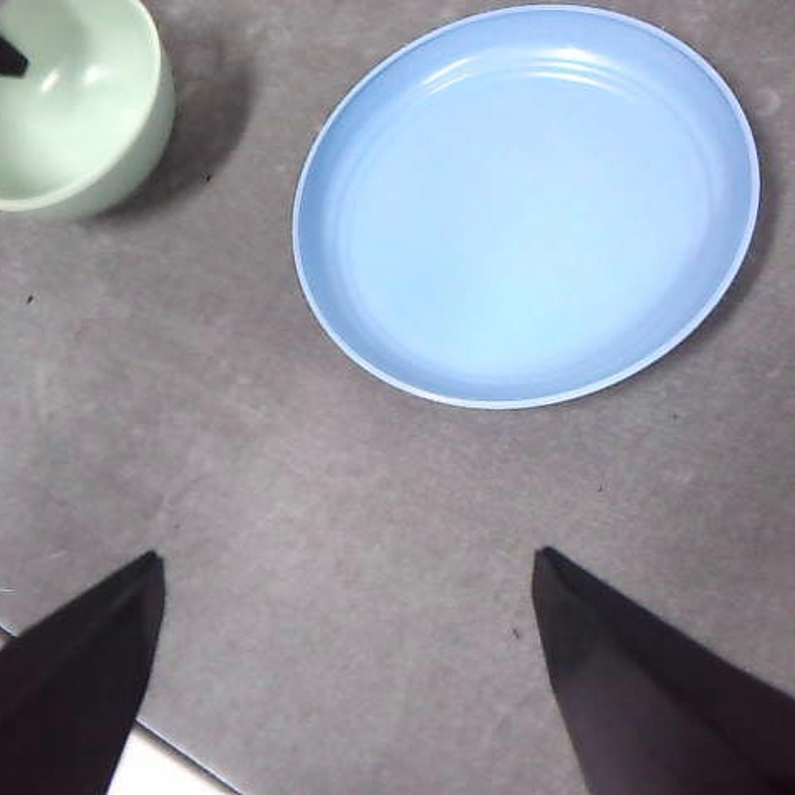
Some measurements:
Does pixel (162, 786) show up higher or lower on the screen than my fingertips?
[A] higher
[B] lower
B
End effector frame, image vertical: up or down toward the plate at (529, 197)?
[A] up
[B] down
A
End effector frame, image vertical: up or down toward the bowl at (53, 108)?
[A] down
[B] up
B
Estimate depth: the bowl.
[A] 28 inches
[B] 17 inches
B
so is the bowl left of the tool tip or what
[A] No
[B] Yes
B
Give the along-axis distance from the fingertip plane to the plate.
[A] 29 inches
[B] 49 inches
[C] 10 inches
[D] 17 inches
C
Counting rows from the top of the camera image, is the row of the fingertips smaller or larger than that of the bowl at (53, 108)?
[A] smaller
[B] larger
B
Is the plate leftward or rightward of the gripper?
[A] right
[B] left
A
